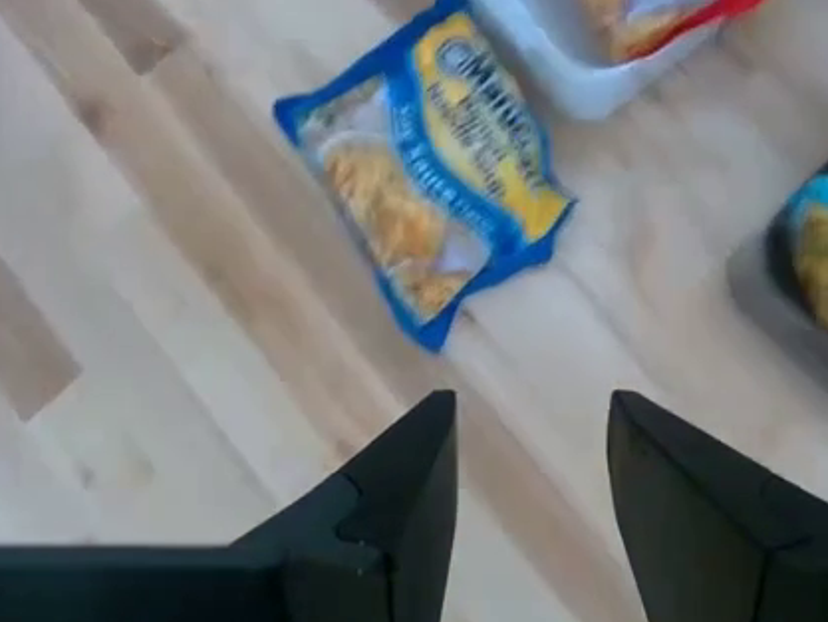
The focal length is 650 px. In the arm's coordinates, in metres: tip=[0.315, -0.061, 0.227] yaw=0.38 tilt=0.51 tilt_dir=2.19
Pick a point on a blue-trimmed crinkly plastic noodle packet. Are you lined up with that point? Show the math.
Blue-trimmed crinkly plastic noodle packet: pixel (415, 136)
Where the gripper would land: (552, 403)
Gap right in the picture ≈ -0.066 m
Gap up in the picture ≈ 0.134 m
Picture right, in the arm's axes = (cos(yaw), sin(yaw)) = (cos(0.38), sin(0.38)) = (0.929, 0.371)
Picture up, in the arm's axes = (-sin(yaw), cos(yaw)) = (-0.371, 0.929)
Move = gap right * picture right + gap up * picture up = -0.066 * (0.929, 0.371) + 0.134 * (-0.371, 0.929) = (-0.111, 0.100) m
New position = tip + move = (0.315, -0.061) + (-0.111, 0.100) = (0.204, 0.039) m
Distance to move = sqrt((-0.111)^2 + 0.100^2) = 0.149 m
Lined up (within 0.02 m)? 0.149 >= 0.02, so no
